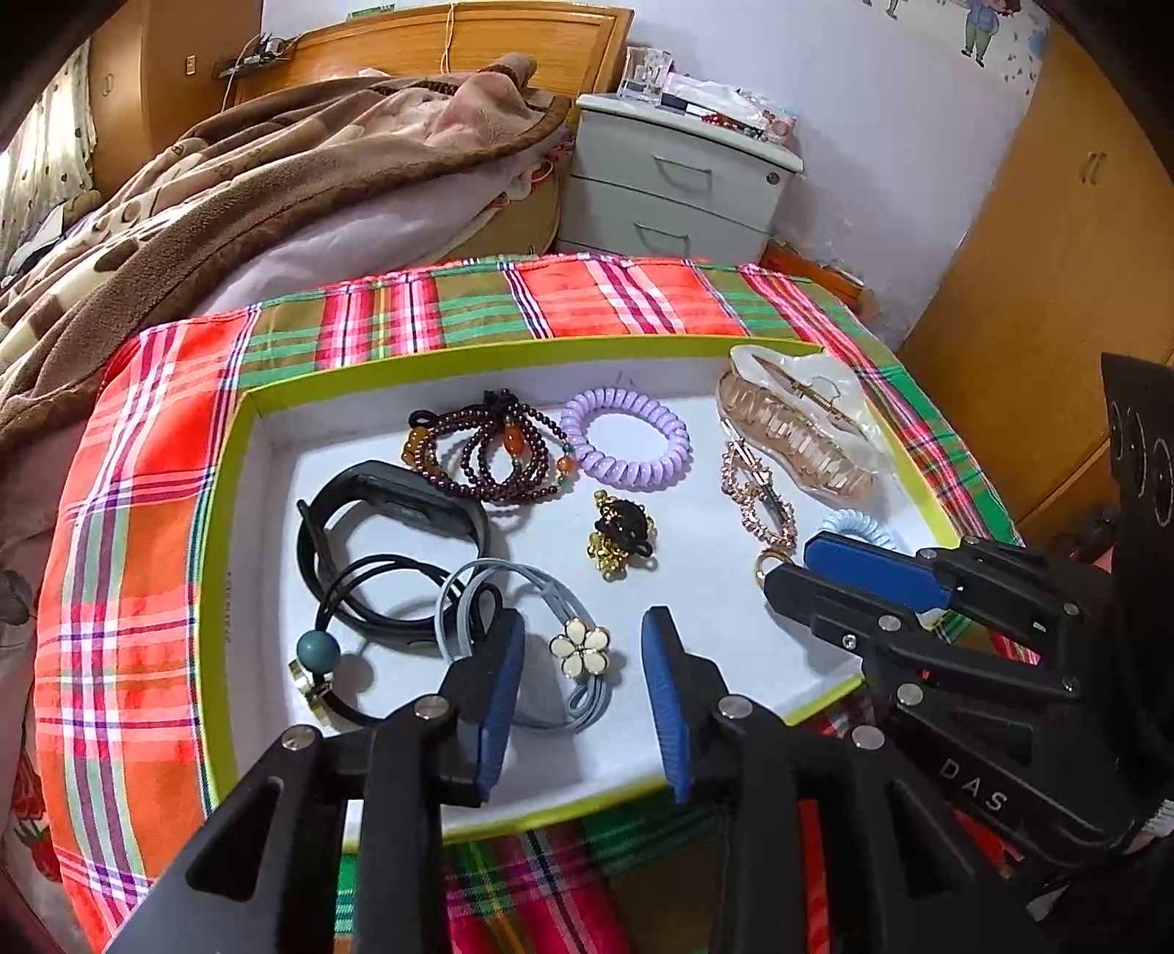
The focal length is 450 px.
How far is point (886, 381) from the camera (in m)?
0.27
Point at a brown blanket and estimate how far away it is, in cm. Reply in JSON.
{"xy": [254, 200], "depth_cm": 27.8}
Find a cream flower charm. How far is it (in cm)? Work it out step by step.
Location: (580, 647)
Opposite edges: (549, 647), (607, 647)
Apparent size = 607 − 549 = 58 px
Actual size ≈ 1.6 cm
Depth = focal length × actual size ÷ apparent size = 450 × 1.6 ÷ 58 = 12.4 cm
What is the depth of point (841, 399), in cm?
17.9
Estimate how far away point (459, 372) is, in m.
0.16
